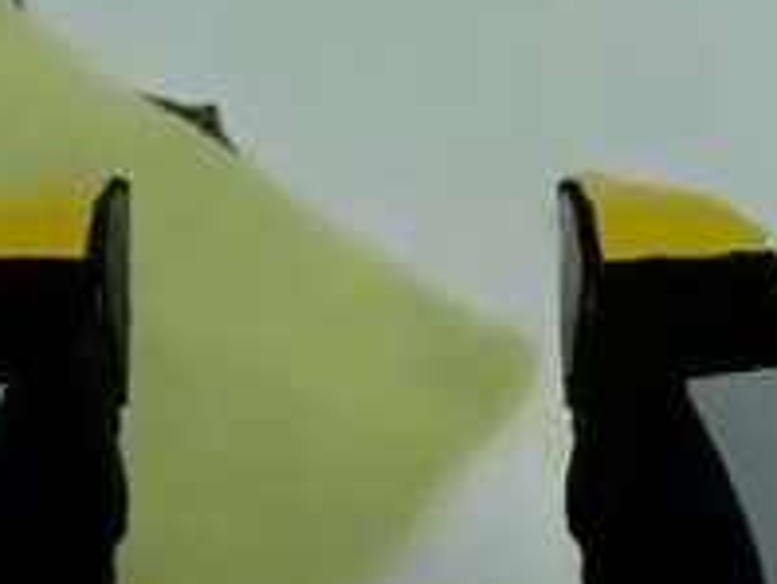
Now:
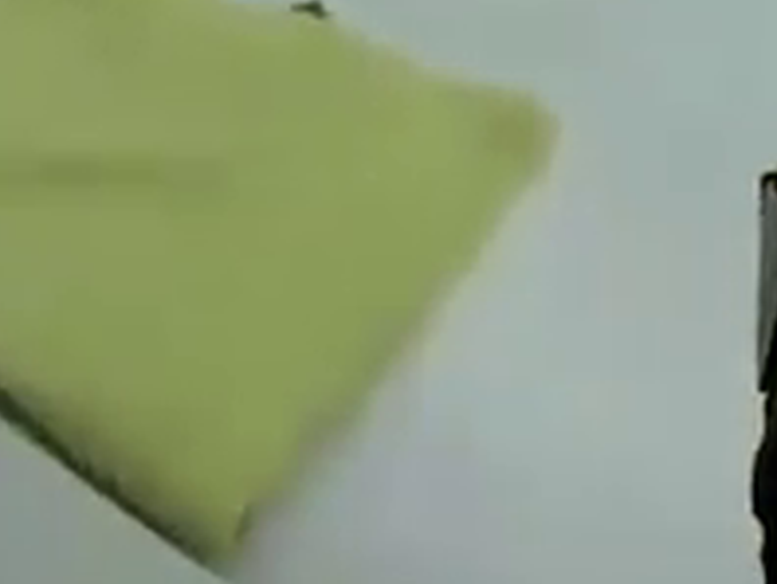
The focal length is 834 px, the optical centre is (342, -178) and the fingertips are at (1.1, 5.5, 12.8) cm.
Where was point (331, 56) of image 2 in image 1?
[232, 202]
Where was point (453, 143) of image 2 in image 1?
[390, 370]
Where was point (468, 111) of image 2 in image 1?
[412, 328]
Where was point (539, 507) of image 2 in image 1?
out of view
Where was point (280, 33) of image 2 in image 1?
[160, 143]
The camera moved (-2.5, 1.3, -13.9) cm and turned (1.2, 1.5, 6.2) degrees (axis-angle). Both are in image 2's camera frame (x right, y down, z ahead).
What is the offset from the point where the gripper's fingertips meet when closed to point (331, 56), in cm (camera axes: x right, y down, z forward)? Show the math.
Same point in image 1: (232, 202)
Lens distortion: too large to triangulate
Estimated depth: about 35.0 cm
Right of the camera: about -0.5 cm
Down from the camera: about 10.2 cm
Offset = (right, down, depth) - fingertips = (-0.5, 10.2, 35.0) - (1.1, 5.5, 12.8) = (-1.6, 4.7, 22.2) cm
Between the fingers? no
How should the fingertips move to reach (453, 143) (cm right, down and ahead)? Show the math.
Same point in image 1: (390, 370)
Lens distortion: too large to triangulate
Estimated depth: about 29.8 cm
Right of the camera: about 4.2 cm
Down from the camera: about 12.2 cm
Offset = (right, down, depth) - fingertips = (4.2, 12.2, 29.8) - (1.1, 5.5, 12.8) = (3.1, 6.7, 17.0) cm
Between the fingers? no
